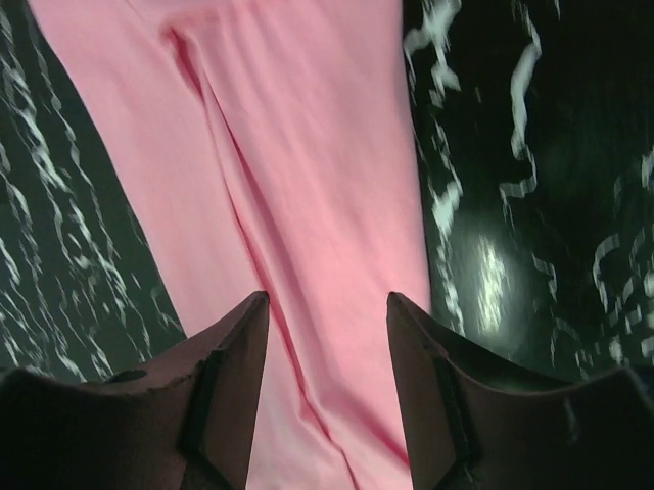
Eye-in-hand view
farther from lens, pixel column 375, row 438 or pixel column 363, row 144 ... pixel column 375, row 438
farther from lens, pixel column 250, row 364 or pixel column 261, row 455 ... pixel column 261, row 455
farther from lens, pixel column 255, row 179 or pixel column 461, row 439 ... pixel column 255, row 179
sensor-to-pixel column 165, row 384 distance (centimeters) ... 6.7
straight-line distance pixel column 261, row 455 to pixel column 363, row 144 (centimeters) ... 29.6
pixel column 250, row 364 to pixel column 165, row 384 straight line (centimeters) ... 5.0
direct distance pixel column 255, row 179–pixel column 461, row 439 (centimeters) ... 21.7
